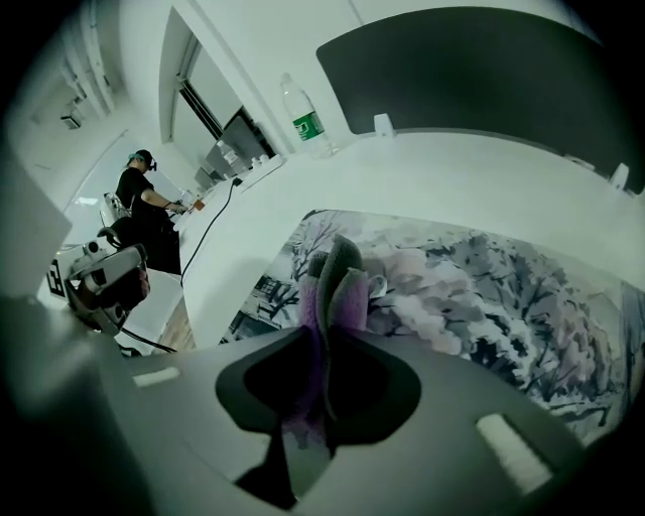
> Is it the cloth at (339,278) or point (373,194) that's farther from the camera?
point (373,194)
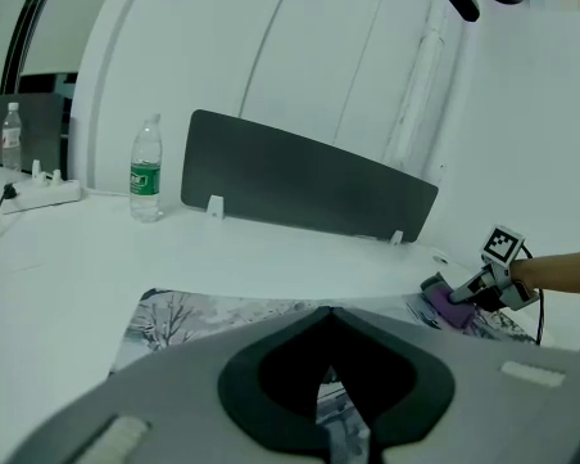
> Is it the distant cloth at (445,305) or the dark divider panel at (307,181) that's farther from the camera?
the dark divider panel
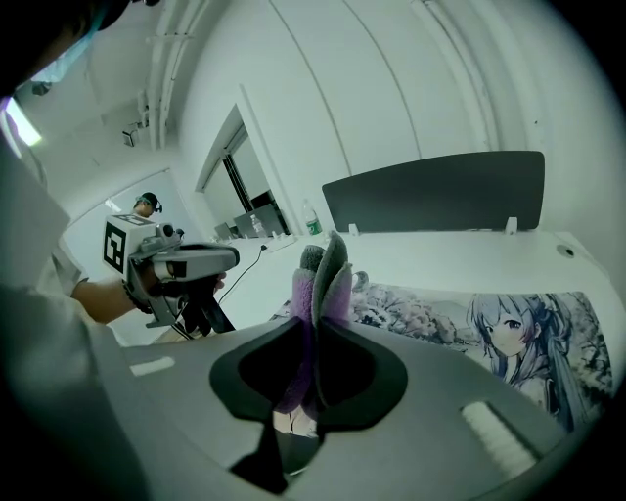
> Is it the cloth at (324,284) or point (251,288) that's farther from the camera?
point (251,288)
